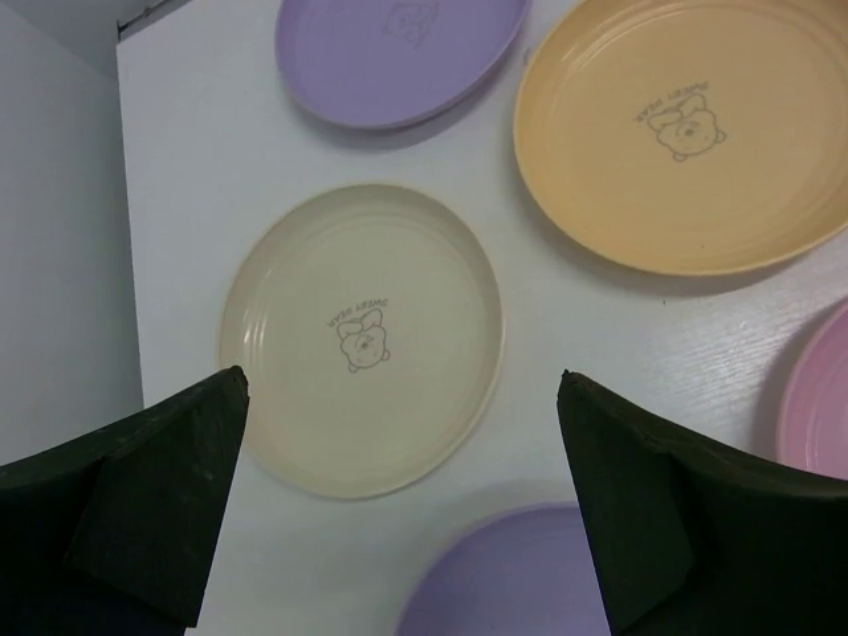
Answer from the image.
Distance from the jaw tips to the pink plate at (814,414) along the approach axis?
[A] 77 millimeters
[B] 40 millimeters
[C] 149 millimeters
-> B
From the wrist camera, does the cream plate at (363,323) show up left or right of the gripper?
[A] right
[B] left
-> B
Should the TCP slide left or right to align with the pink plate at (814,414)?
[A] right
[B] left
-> A
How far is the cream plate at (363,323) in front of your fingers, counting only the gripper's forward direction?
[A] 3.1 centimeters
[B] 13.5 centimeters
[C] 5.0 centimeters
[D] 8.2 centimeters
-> B
